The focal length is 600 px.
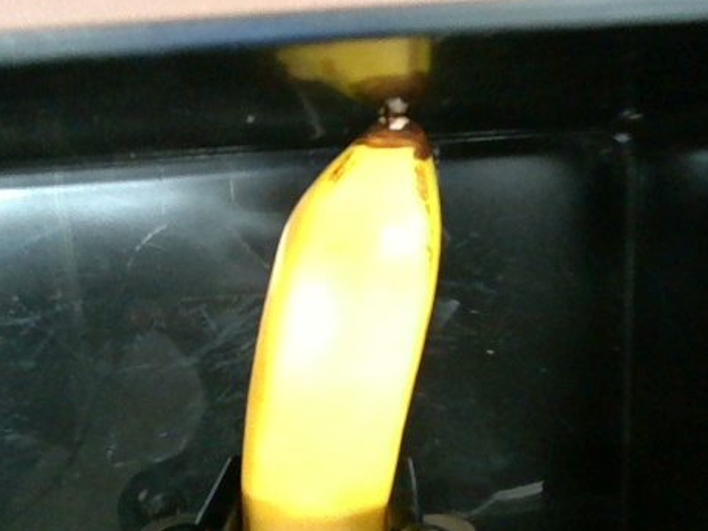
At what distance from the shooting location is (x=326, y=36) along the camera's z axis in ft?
0.239

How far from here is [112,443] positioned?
0.601 ft

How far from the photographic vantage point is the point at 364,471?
124 millimetres

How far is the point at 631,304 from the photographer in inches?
6.92

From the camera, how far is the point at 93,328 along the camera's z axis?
7.02 inches

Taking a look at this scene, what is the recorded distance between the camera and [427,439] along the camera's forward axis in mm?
183

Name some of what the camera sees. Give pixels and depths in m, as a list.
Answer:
- banana (337, 420): 0.123 m
- box wall (90, 111): 0.110 m

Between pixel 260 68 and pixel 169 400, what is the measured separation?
12.6 centimetres

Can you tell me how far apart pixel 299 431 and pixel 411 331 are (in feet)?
0.102

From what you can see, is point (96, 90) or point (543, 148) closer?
point (96, 90)

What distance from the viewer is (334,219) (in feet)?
0.390

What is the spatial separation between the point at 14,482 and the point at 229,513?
0.099 m

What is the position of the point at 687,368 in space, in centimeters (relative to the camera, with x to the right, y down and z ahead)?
(9.2, 2.8, 16.4)

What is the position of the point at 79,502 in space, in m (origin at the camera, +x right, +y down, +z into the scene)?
(-0.087, 0.075, 0.186)

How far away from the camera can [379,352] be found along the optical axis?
122mm

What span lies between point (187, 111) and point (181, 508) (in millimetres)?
130

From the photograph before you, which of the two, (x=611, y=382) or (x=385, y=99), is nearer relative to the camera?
(x=385, y=99)
